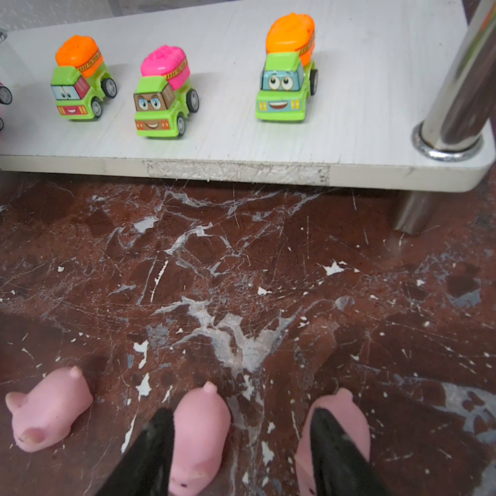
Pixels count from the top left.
[request] If the image were mistakenly rotated a full 360 degrees, which side of centre would the orange-topped truck at column 83, row 82 land on, left or right?
[reply] left
[request] Suppose the image is a map with north at the bottom. Is the pig at column 46, row 410 north of the orange-topped truck at column 83, row 82?
[reply] yes
